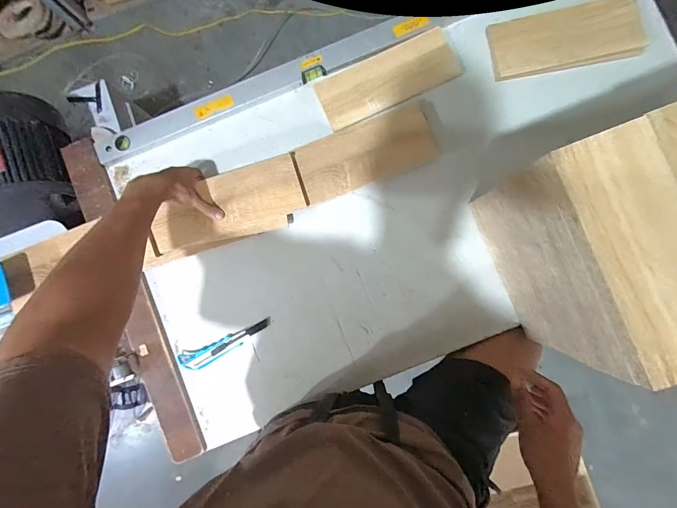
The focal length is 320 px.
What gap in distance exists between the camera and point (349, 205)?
26.74 inches

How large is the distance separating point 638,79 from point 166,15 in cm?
195.9

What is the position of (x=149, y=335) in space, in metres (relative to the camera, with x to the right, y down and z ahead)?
(-0.396, 0.171, 0.679)

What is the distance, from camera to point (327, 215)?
0.683 metres

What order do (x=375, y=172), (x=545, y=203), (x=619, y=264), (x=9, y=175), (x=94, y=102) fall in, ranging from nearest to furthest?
(x=619, y=264) → (x=545, y=203) → (x=375, y=172) → (x=9, y=175) → (x=94, y=102)

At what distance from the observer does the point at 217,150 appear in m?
0.726

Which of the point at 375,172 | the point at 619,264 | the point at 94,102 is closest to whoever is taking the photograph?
the point at 619,264

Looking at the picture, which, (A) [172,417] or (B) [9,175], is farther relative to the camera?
(B) [9,175]

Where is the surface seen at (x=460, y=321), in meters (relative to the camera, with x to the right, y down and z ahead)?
(0.253, 0.140, 0.671)

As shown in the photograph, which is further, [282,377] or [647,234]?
[282,377]

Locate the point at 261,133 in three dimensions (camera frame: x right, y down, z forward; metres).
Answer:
(-0.171, -0.269, 0.721)

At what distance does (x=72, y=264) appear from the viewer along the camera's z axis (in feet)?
1.138

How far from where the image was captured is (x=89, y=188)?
70.9 cm

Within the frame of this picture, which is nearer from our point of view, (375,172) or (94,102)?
(375,172)

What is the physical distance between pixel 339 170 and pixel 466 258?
1.043ft

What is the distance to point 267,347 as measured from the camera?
0.693 metres

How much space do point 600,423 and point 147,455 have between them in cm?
223.4

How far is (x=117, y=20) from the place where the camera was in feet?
5.371

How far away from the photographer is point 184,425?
0.678m

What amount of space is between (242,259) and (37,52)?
1975mm

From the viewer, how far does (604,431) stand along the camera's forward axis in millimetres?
1557

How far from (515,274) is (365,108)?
450mm

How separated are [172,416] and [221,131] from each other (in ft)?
2.030
